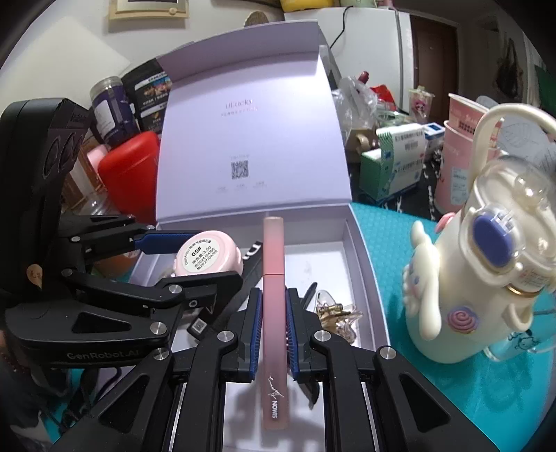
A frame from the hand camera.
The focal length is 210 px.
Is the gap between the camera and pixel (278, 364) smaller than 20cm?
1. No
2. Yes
2
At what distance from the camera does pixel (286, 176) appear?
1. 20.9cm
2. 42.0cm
1
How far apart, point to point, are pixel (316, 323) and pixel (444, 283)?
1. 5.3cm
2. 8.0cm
2
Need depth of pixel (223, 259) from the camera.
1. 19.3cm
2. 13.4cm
2
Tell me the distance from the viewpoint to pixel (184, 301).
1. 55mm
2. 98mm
2
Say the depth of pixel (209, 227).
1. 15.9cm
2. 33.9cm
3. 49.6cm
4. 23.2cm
4
